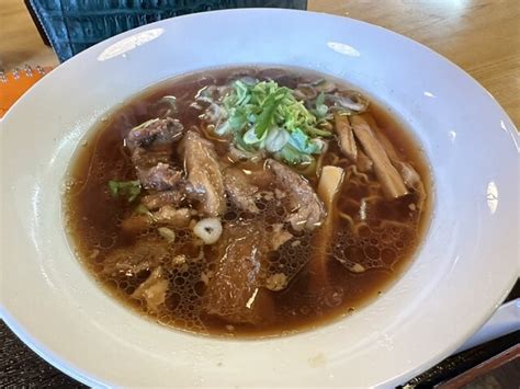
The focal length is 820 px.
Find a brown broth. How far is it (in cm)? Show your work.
Pixel: (291, 301)
Edge pixels: (67, 190), (413, 255)
Apparent size = √((413 - 67)² + (255 - 190)²) = 352 px
True size ≈ 19.0 cm
Depth = focal length · true size / apparent size = 820 · 19.0 / 352 = 44.3 cm
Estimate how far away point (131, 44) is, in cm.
51.0
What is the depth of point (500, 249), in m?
0.384
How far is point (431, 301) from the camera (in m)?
0.378
